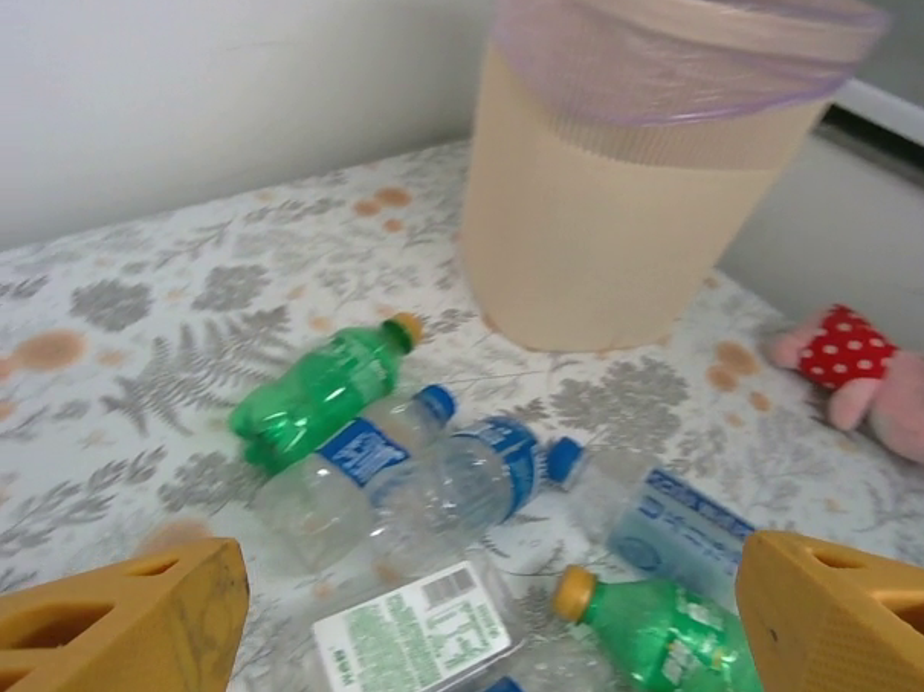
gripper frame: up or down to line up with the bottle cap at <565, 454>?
Down.
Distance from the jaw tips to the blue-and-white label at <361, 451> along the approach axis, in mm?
Approximately 233 mm.
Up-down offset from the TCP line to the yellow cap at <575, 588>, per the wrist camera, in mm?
206 mm down.
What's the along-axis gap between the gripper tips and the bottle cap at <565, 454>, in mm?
Approximately 275 mm.
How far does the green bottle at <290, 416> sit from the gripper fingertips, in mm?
Approximately 311 mm.
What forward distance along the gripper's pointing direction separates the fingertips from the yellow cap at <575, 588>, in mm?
Approximately 183 mm.
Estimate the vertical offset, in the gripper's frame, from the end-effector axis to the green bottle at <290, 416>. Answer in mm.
134 mm down.
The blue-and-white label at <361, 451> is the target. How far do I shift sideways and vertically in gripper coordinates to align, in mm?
77 mm left, 147 mm down.
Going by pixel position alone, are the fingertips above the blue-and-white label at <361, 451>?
No.
